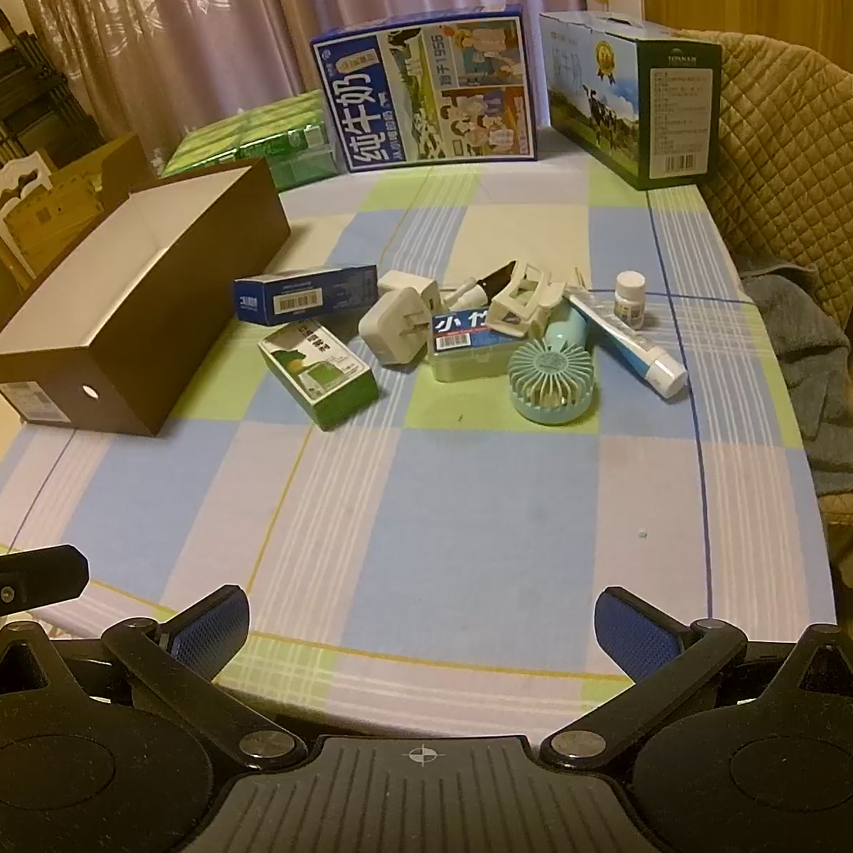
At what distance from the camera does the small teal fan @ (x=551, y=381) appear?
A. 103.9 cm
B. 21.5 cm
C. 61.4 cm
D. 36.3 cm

D

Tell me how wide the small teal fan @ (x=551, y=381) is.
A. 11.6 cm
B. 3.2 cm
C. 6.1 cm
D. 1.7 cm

C

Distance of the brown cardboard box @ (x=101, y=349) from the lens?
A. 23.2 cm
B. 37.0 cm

B

